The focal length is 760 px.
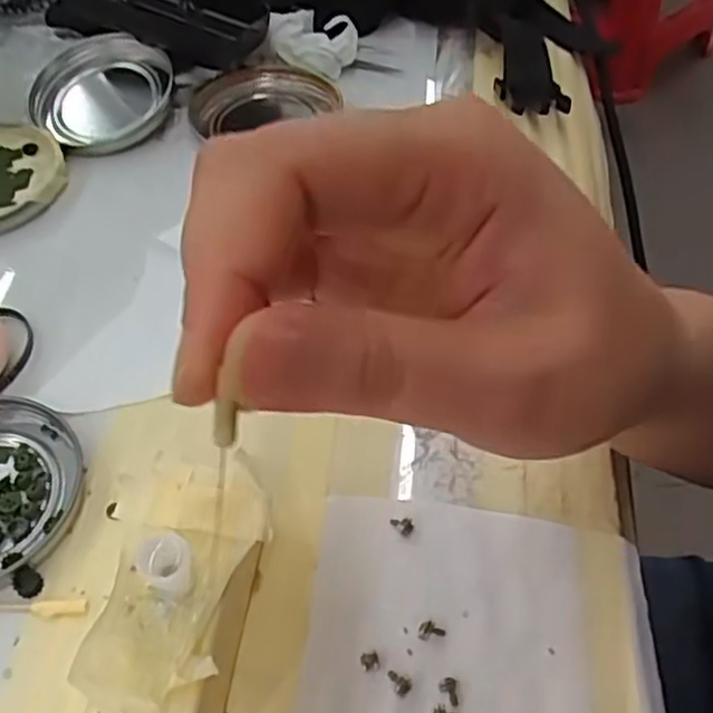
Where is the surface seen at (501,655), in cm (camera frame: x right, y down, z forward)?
(4.5, 9.2, 22.8)

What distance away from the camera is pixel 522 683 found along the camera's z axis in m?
0.222

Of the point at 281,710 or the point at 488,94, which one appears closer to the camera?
the point at 281,710

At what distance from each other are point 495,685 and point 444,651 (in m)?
0.018

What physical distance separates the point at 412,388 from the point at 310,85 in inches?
13.07

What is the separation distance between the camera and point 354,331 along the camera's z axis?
131mm

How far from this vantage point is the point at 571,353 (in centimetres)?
14.6

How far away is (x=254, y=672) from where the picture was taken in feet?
0.748

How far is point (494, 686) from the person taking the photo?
8.73 inches

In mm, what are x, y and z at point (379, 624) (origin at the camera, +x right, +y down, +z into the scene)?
(8, 86, 236)

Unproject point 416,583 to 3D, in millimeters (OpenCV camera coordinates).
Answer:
(20, 74, 241)

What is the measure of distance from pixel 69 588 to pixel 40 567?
1.4 centimetres

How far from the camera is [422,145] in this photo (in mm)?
137

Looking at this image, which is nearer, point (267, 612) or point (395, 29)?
point (267, 612)

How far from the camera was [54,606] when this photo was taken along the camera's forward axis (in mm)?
240

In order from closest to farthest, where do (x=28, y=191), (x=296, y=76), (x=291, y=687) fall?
(x=291, y=687), (x=28, y=191), (x=296, y=76)

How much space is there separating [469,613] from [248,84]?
1.028 feet

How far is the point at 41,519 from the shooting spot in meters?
0.262

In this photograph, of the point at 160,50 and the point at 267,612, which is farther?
the point at 160,50

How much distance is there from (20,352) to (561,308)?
241 mm

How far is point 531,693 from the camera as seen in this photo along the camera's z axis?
0.220 meters

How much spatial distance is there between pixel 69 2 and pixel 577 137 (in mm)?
277

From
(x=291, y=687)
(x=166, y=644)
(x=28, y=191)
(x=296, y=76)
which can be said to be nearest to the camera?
(x=166, y=644)
